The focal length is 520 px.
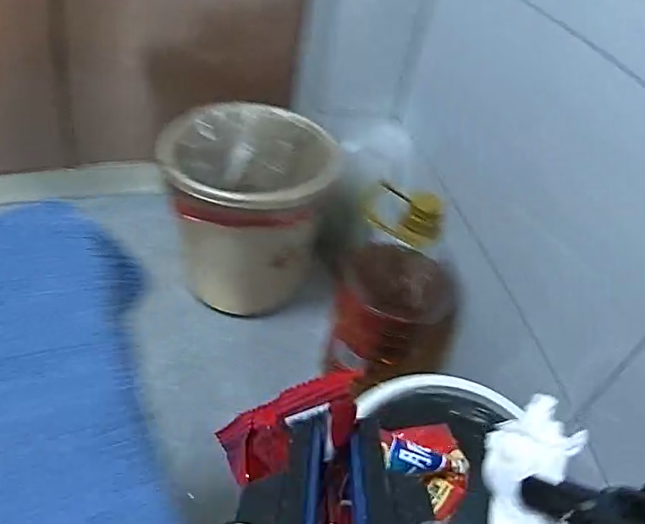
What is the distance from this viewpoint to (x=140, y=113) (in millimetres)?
952

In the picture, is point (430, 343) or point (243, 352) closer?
point (430, 343)

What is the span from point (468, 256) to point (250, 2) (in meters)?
0.592

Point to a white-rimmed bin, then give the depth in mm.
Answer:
(445, 385), 525 mm

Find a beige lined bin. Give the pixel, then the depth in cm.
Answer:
(250, 203), 68.7 cm

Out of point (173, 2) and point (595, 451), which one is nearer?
point (595, 451)

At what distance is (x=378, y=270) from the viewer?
0.675 metres

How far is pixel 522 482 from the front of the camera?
25.0cm

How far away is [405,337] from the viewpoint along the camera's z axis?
674 millimetres

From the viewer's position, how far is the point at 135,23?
0.824 m

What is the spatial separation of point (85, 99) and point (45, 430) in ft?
2.785

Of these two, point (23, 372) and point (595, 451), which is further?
point (595, 451)

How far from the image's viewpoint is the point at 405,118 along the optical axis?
0.849 m

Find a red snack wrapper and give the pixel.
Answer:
[280,432]

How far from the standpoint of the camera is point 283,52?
3.088ft

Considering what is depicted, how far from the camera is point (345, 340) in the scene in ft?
2.353

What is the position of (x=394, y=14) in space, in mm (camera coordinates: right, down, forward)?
(110, -388, 745)

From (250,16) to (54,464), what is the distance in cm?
85.8

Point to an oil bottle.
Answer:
(394, 313)

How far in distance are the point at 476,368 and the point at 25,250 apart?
1.849 ft

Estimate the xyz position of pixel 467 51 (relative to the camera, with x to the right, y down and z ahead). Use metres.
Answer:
(0.194, -0.288, 0.647)
